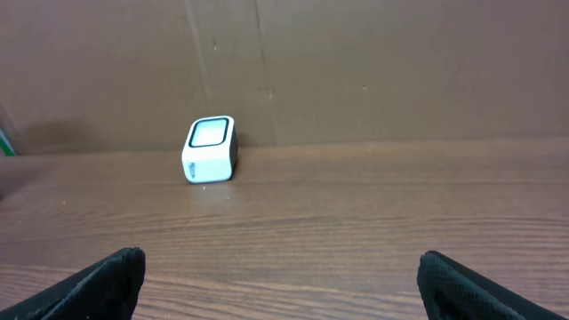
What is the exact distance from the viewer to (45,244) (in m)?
0.427

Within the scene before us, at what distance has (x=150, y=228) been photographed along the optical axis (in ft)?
1.412

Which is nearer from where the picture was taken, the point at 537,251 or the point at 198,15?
the point at 537,251

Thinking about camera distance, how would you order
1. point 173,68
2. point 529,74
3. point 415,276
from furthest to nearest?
point 173,68, point 529,74, point 415,276

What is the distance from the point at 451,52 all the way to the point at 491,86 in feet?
0.326

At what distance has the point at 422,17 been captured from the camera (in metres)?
0.492

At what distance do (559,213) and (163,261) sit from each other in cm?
49.9

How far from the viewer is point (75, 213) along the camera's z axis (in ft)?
1.635

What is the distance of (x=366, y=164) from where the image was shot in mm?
526

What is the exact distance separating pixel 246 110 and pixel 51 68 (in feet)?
1.653

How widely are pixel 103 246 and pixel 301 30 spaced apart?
48.7 centimetres

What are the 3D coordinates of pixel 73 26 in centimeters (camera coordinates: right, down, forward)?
(-46.5, -29.6, 63.6)

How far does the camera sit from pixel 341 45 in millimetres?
539

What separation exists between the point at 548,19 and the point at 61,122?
1072mm

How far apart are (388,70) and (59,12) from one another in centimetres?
71.4

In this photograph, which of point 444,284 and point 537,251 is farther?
point 537,251

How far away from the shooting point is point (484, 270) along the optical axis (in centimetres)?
29.4

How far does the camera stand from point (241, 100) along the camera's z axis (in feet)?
2.066

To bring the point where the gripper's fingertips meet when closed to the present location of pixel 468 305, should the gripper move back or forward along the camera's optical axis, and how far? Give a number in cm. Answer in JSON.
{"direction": "back", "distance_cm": 2.5}

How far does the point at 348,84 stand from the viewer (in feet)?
1.863

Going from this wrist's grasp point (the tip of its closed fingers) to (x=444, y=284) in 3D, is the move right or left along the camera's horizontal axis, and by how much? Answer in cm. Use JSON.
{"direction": "right", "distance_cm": 4.6}

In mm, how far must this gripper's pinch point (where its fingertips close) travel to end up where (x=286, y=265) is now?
256

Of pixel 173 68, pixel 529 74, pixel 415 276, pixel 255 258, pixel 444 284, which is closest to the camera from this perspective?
pixel 444 284

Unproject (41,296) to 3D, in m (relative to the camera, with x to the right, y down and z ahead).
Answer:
(-0.052, 0.030, 0.062)

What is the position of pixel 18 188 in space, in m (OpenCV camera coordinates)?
(-0.577, 0.064, 0.625)

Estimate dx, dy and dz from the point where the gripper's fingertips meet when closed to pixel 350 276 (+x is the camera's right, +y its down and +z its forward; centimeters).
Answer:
(7.4, 9.2, 21.5)

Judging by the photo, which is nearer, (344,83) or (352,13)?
(352,13)
